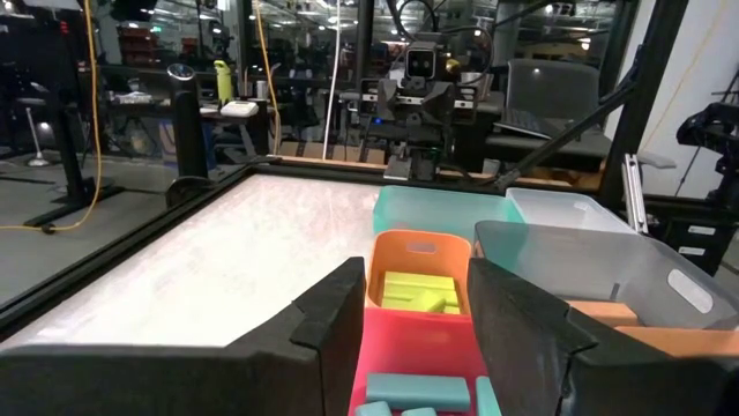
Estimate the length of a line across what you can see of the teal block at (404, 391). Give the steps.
Real size ~ 7.5 cm
Edge pixels: (366, 390), (469, 395)
Size in pixels = sqrt((469 - 366)**2 + (395 - 390)**2) = 103 px
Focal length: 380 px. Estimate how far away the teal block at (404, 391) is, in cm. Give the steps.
Distance = focal length * real size / size in pixels = 380 * 7.5 / 103 = 27.7 cm
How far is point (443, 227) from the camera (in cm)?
55.7
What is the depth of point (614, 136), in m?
0.69
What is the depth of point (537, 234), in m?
0.41
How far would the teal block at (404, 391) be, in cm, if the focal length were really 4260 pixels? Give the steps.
Distance = focal length * real size / size in pixels = 4260 * 7.5 / 103 = 310.2 cm
